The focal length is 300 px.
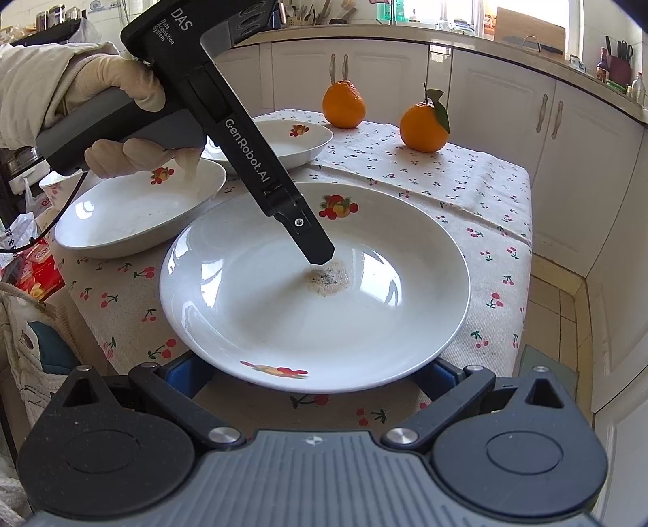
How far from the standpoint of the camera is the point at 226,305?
15.7 centimetres

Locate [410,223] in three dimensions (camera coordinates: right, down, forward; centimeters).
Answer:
(6.8, -3.8, 20.3)

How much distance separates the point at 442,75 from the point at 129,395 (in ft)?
3.871

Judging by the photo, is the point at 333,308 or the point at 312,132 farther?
the point at 312,132

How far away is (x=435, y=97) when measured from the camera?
356 millimetres

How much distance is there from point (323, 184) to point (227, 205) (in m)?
0.084

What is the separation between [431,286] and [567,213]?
1.108 m

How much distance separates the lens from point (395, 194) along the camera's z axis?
0.303 metres

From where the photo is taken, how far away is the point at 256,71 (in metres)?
1.245

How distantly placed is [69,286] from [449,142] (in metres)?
1.168

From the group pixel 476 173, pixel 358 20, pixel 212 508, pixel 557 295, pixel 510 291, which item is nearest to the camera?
pixel 212 508

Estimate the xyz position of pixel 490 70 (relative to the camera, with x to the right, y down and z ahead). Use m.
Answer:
(0.597, -0.702, 0.706)

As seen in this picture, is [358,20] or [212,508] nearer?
[212,508]

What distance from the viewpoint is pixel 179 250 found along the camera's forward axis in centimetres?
15.9

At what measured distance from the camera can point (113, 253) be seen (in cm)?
19.3

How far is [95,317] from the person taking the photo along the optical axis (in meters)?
0.170

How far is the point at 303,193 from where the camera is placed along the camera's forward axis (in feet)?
0.775

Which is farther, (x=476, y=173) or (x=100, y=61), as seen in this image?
(x=476, y=173)

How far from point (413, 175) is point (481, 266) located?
0.180 metres

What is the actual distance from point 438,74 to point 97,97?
1.100 m

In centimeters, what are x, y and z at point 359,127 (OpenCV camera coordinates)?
(8.7, -28.6, 52.1)

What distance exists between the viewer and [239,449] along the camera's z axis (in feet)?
0.170

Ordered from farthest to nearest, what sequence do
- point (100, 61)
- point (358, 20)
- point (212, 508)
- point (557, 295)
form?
1. point (358, 20)
2. point (557, 295)
3. point (100, 61)
4. point (212, 508)
